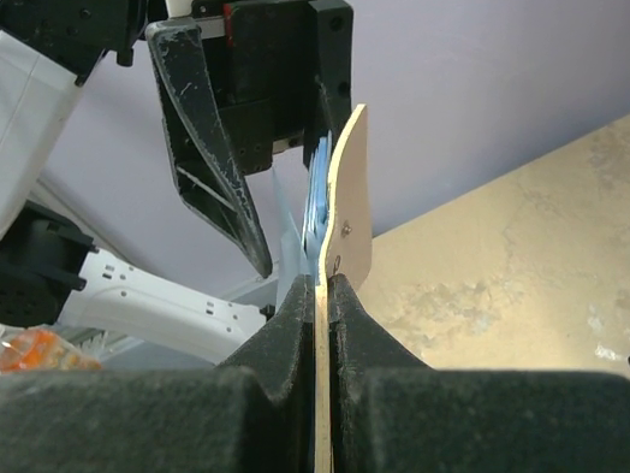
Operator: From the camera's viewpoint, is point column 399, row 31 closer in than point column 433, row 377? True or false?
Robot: false
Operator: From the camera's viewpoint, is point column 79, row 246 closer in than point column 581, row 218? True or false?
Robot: true
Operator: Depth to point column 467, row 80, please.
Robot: 25.7 inches
